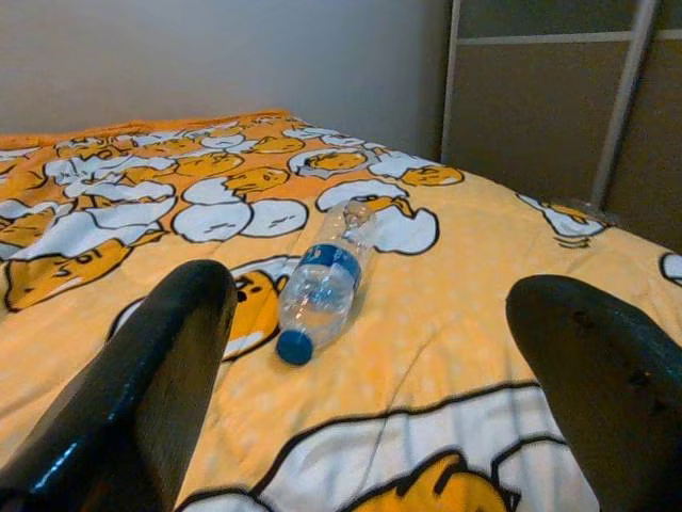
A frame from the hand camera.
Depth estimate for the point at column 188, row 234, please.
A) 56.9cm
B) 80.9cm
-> A) 56.9cm
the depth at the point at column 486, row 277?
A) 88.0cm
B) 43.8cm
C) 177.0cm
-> B) 43.8cm
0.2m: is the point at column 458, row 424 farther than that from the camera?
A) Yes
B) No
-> A) Yes
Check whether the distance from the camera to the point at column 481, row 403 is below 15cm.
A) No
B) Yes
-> A) No
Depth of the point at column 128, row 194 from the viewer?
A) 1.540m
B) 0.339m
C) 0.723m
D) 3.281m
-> C) 0.723m
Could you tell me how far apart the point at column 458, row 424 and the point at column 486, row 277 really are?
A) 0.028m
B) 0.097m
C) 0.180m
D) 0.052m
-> C) 0.180m
